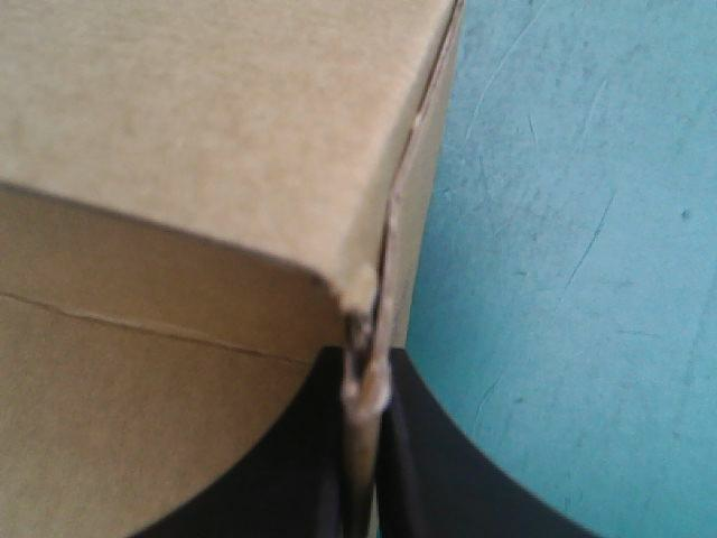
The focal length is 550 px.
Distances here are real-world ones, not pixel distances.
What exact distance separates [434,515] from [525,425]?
20.2 cm

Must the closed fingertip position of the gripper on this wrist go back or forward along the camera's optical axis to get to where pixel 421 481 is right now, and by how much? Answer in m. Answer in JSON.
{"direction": "back", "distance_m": 0.050}

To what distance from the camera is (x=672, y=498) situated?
9.44 inches

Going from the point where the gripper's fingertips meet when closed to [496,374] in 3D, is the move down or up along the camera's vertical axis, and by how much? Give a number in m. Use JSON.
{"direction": "down", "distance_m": 0.027}

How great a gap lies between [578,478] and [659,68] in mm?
182

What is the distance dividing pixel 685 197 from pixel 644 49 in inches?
2.62

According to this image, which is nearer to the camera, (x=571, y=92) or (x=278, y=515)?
(x=278, y=515)

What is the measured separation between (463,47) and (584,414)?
0.171 m

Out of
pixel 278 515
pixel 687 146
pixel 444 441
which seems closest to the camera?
pixel 278 515

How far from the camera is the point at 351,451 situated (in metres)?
0.093

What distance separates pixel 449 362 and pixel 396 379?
15.7 centimetres

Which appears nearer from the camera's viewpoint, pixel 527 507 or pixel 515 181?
pixel 527 507

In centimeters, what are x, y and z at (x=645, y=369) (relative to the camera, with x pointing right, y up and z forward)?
(12.5, -5.5, 24.2)

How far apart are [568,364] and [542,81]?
126 millimetres

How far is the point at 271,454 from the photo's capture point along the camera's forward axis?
0.257 feet

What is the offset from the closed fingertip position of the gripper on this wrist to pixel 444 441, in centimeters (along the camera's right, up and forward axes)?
(1.2, 0.3, -3.9)

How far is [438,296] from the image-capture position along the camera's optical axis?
9.93 inches

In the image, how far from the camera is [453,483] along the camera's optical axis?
0.071 metres

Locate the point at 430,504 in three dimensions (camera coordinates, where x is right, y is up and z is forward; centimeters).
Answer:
(0.9, -3.1, 6.6)

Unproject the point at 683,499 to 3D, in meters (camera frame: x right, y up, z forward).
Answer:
(0.140, -0.110, 0.239)

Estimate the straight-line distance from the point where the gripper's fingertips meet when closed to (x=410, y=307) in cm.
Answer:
13.2

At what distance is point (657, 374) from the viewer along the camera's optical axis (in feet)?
0.793

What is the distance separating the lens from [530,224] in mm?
248

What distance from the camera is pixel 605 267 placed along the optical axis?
244mm

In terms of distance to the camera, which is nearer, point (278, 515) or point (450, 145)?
point (278, 515)

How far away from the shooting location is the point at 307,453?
0.079 m

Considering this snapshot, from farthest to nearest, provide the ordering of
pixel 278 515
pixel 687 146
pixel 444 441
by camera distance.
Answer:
pixel 687 146 > pixel 444 441 > pixel 278 515
